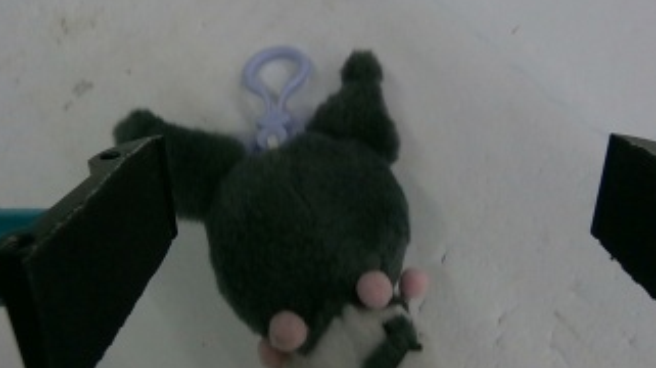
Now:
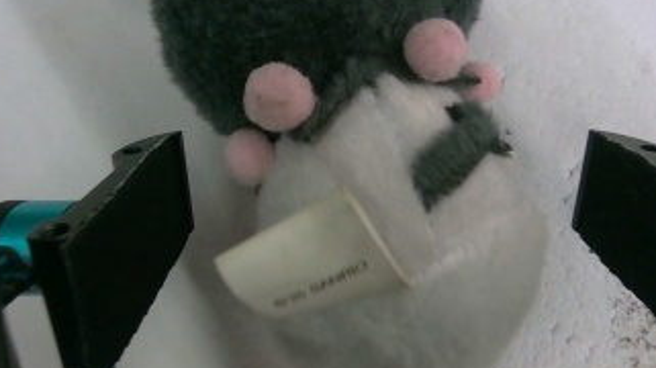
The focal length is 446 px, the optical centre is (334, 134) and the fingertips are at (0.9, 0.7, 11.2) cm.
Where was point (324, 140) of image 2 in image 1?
[313, 356]
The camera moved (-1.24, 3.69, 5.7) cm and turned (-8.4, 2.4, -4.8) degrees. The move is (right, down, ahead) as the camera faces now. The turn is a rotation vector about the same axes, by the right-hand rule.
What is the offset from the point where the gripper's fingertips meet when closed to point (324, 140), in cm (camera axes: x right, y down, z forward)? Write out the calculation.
Same point in image 1: (313, 356)
Lens distortion: small
Corrected for the turn = (313, 356) rotated by (8.4, -2.4, 4.8) degrees = (281, 277)
Disparity in y = 277 - 140 = 137 px
Pixels from centre = 277 - 134 = 143 px
Depth = (focal length * move down - pixels from centre * move ahead) / disparity = (446 * 3.69 - 143 * 5.7) / 137 = (1645.74 - 815.1) / 137 = 830.64 / 137 = 6.1 cm
Right of the camera = (x - centre x) * depth / focal length = (324 - 334) * 6.1 / 446 = -0.1 cm
Down from the camera = (y - centre y) * depth / focal length = (140 - 134) * 6.1 / 446 = 0.1 cm
From the fingertips = (right, down, depth) - fingertips = (-0.1, 0.1, 6.1) - (0.9, 0.7, 11.2) = (-1.0, -0.6, -5.1) cm
Between the fingers? no
